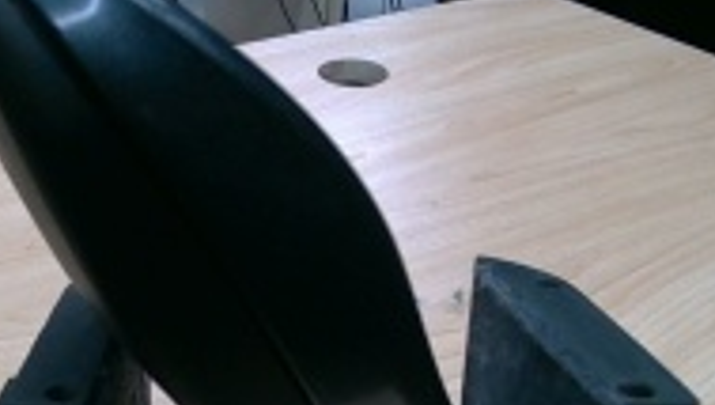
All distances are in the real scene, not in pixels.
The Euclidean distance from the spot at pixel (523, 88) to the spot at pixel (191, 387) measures 53.8 cm.
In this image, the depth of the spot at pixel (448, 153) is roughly 50.1 cm.
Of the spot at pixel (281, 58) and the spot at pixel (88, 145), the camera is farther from the spot at pixel (281, 58).
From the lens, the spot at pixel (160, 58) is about 6.3 cm away.
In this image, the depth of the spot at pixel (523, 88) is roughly 58.8 cm.
